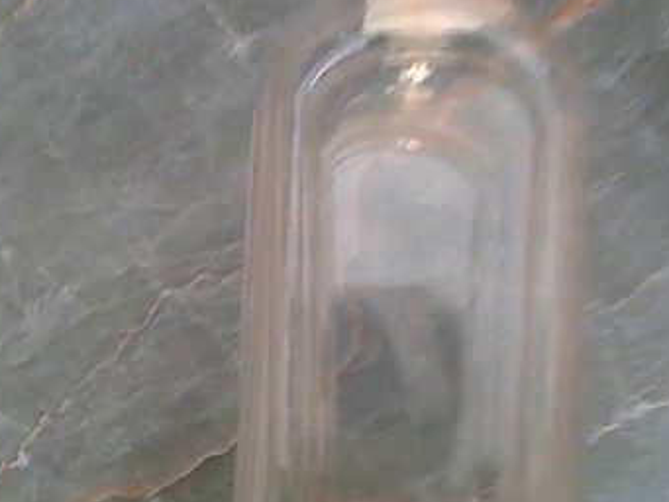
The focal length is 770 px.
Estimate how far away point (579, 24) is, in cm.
18.4
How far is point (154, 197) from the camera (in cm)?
18.1
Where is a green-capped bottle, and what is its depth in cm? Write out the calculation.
Position in the image: (414, 353)
Edges: (246, 204), (579, 204)
Span in pixels = 579 − 246 = 333 px
Physical span ≈ 7.7 cm
Distance from the camera = focal length × physical span ÷ span in pixels = 770 × 7.7 ÷ 333 = 17.8 cm
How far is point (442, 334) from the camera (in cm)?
17.4
